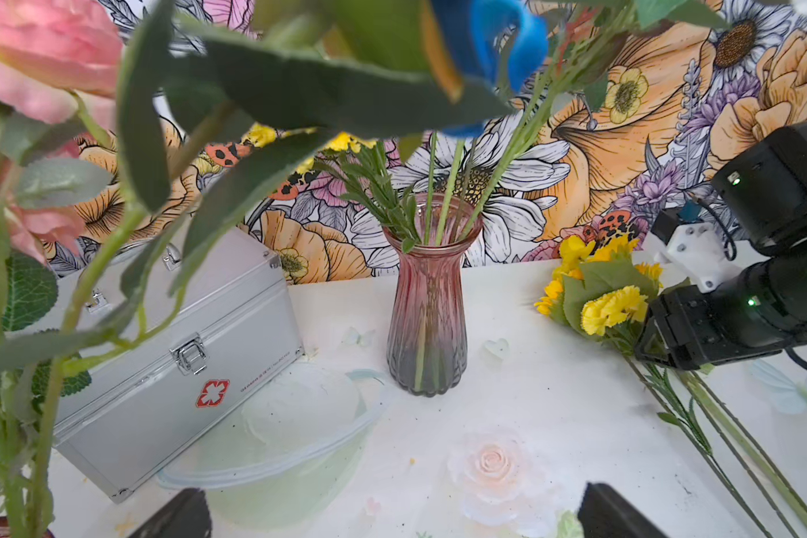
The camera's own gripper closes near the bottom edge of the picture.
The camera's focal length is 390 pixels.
The silver case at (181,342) — how far ahead of the fingertips along the approach axis?
Options: 10.2 inches | 6.8 inches
10.2 inches
what's the side-to-side gap from the fingers to the silver case
Options: right 8.4 inches | left 8.4 inches
left 8.4 inches
